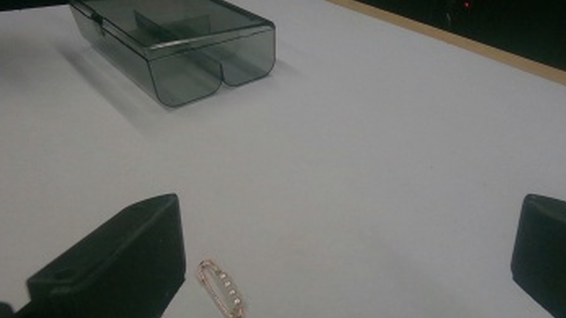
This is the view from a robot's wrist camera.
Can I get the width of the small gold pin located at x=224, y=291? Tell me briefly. The physical width of the small gold pin located at x=224, y=291 comes out to 0.013 m.
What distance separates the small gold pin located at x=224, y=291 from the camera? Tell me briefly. The small gold pin located at x=224, y=291 lies at roughly 0.175 m from the camera.
